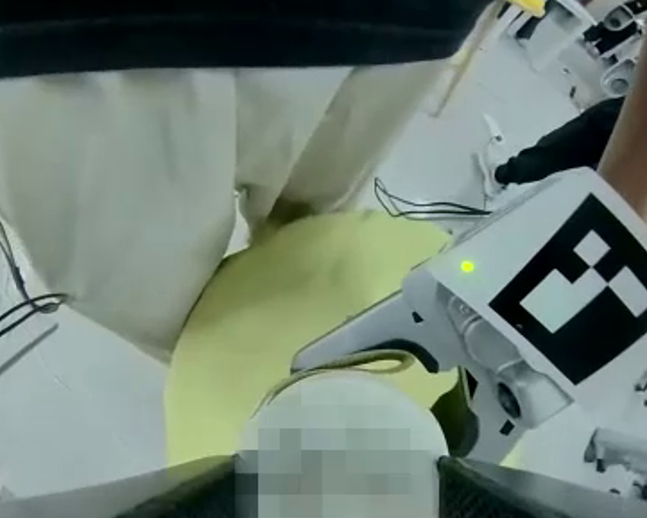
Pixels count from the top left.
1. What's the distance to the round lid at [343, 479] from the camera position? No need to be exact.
5 centimeters.
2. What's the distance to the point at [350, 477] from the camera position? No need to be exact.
5 centimeters.
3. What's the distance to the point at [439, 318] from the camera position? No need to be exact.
12 centimeters.
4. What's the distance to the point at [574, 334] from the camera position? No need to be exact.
7 centimeters.
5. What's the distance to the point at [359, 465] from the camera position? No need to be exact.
5 centimeters.
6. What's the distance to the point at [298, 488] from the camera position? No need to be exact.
5 centimeters.
